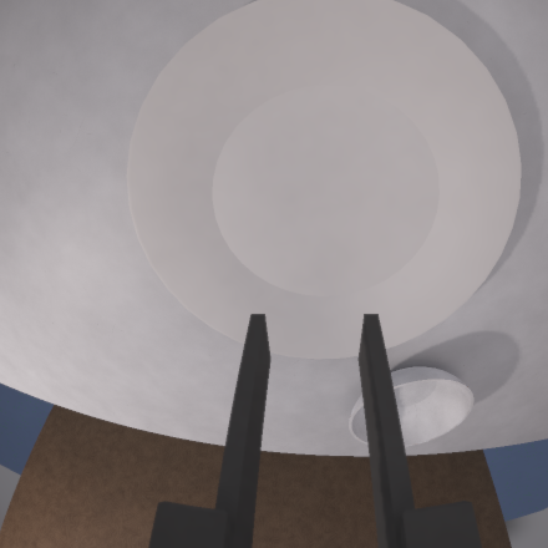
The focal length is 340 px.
the plate at (324,172) distance (gripper tips): 5 inches.
closer to gripper tips (the surface at (377,120), the bowl at (421,405)): The surface at (377,120).
gripper tip distance to the surface at (108,156): 8 inches.
L/R of the surface at (92,26) w.r.t. gripper: Left.
approach-axis distance from the jaw tips to the surface at (92,26): 5 inches.
